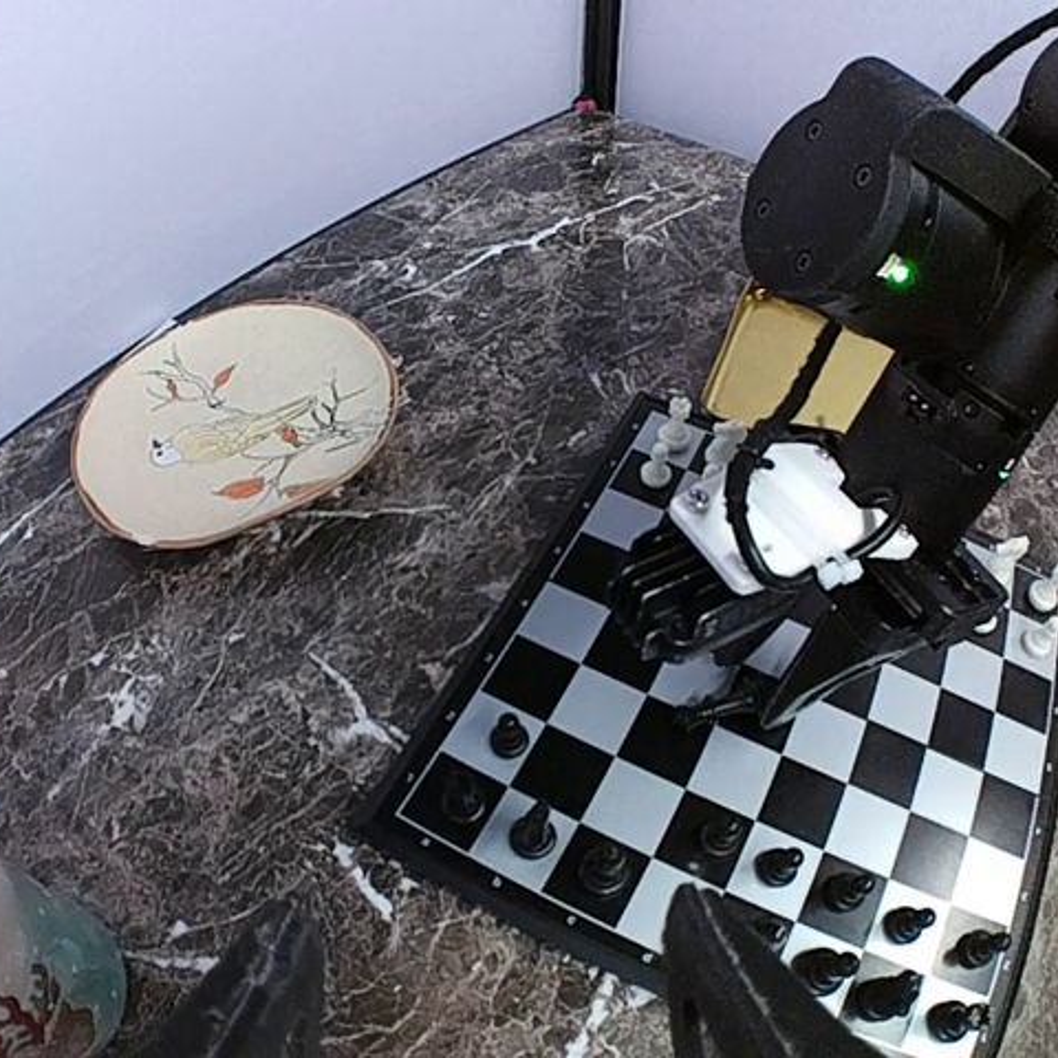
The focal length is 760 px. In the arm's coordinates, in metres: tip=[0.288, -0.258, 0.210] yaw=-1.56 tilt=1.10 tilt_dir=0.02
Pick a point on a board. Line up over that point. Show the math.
Board: pixel (915, 781)
Going straight down, the gripper lands at: (500, 1009)
Gap right in the image: about 0.178 m
Gap up in the image: about 0.073 m
Image right, in the arm's axes = (cos(yaw), sin(yaw)) = (cos(-1.56), sin(-1.56)) = (0.011, -1.000)
Image up, in the arm's axes = (-sin(yaw), cos(yaw)) = (1.000, 0.011)
Move = gap right * image right + gap up * image up = 0.178 * (0.011, -1.000) + 0.073 * (1.000, 0.011) = (0.075, -0.177) m
Goal = tip + move = (0.288, -0.258) + (0.075, -0.177) = (0.363, -0.435) m
Distance to move = sqrt(0.075^2 + (-0.177)^2) = 0.192 m
Lined up already (within 0.02 m)? 0.192 >= 0.02, so no
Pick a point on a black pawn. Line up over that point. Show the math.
Black pawn: pixel (508, 739)
Going straight down, the gripper lands at: (500, 1009)
Gap right in the image: about 0.004 m
Gap up in the image: about 0.103 m
Image right, in the arm's axes = (cos(yaw), sin(yaw)) = (cos(-1.56), sin(-1.56)) = (0.011, -1.000)
Image up, in the arm's axes = (-sin(yaw), cos(yaw)) = (1.000, 0.011)
Move = gap right * image right + gap up * image up = 0.004 * (0.011, -1.000) + 0.103 * (1.000, 0.011) = (0.103, -0.003) m
Goal = tip + move = (0.288, -0.258) + (0.103, -0.003) = (0.391, -0.261) m
Distance to move = sqrt(0.103^2 + (-0.003)^2) = 0.103 m
Lined up already (within 0.02 m)? 0.103 >= 0.02, so no
